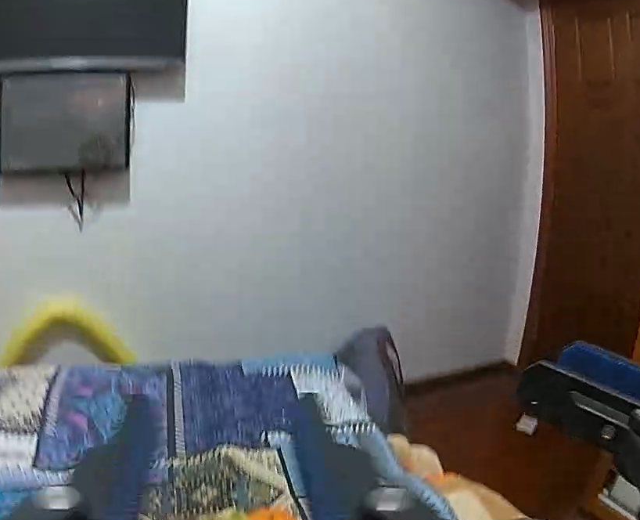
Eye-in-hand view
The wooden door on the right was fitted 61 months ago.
Query: The patchwork quilt at (241,399) and the spot at (414,180): which is further from the camera? Answer in a sentence.
Result: Of the patchwork quilt at (241,399) and the spot at (414,180), the one with the larger depth is the spot at (414,180).
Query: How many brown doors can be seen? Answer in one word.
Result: One
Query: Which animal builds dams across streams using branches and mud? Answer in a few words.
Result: The beaver
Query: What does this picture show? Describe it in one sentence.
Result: A room with a colourful fabric-covered surface in front of a pale wall, dark screen-like panels mounted at the upper left, a yellow arch shape below them and a brown door on the right.
Query: How much deeper does the spot at (504,297) sit in the image than the dark television at (66,4), in feet? Answer in a sentence.
Result: Measured from the camera, the spot at (504,297) sits behind the dark television at (66,4) by 4.0 feet.
Query: Tell me the distance from the camera to the spot at (375,438). (in feet) Answer in a sentence.
Result: The spot at (375,438) sits 2.3 feet from the camera.
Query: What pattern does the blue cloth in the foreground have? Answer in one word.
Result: Patchwork
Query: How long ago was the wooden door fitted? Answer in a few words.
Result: 61 months ago
